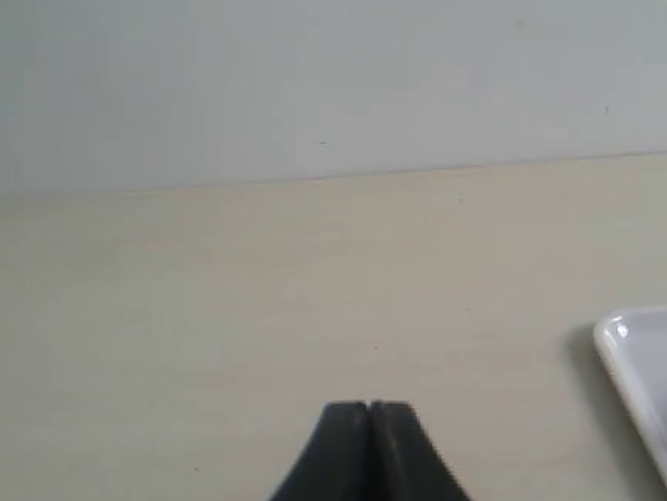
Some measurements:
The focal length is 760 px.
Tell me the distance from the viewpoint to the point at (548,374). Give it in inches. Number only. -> 16.8
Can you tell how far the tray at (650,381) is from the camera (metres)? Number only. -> 0.414
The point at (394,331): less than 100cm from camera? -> yep
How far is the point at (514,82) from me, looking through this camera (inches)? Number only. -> 26.1
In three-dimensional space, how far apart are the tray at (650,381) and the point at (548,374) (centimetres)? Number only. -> 5.4
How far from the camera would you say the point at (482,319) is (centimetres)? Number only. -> 48.3
